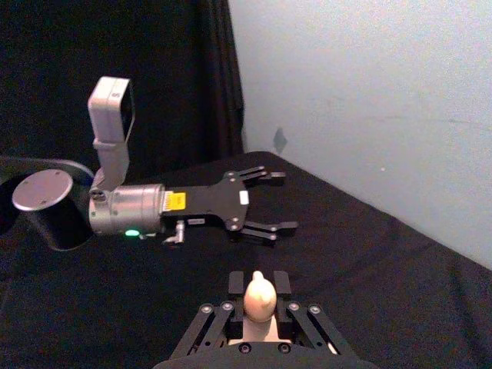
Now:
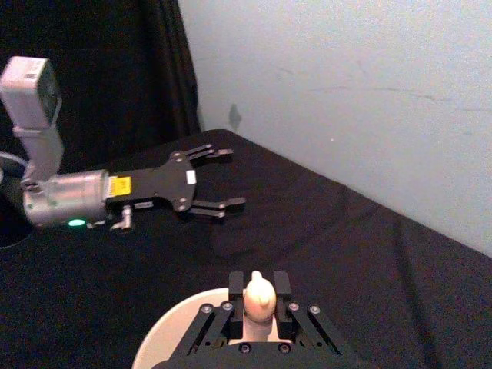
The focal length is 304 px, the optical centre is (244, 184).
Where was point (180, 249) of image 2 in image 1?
[222, 267]
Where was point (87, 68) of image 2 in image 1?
[144, 88]
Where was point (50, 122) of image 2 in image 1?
[125, 137]
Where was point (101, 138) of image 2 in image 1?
[149, 153]
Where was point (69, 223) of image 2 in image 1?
[125, 233]
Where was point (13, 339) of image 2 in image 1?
[64, 339]
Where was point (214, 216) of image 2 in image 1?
[265, 238]
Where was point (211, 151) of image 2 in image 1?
[264, 173]
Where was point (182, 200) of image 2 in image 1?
[235, 219]
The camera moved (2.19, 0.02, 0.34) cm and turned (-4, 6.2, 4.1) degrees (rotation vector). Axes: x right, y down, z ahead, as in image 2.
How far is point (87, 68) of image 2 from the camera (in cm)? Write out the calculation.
Same point in image 1: (144, 88)
Lens distortion: small
Without the rotation = (144, 88) rotated by (4, -6.2, -4.1) degrees = (95, 68)
Parallax in x = 95 − 87 = 8 px, too small to triangulate
Estimated depth ≈ 78.3 cm
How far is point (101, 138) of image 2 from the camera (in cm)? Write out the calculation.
Same point in image 1: (149, 153)
Lens distortion: small
Without the rotation = (149, 153) rotated by (4, -6.2, -4.1) degrees = (108, 138)
Parallax in x = 108 − 101 = 7 px, too small to triangulate
Estimated depth ≈ 86.2 cm
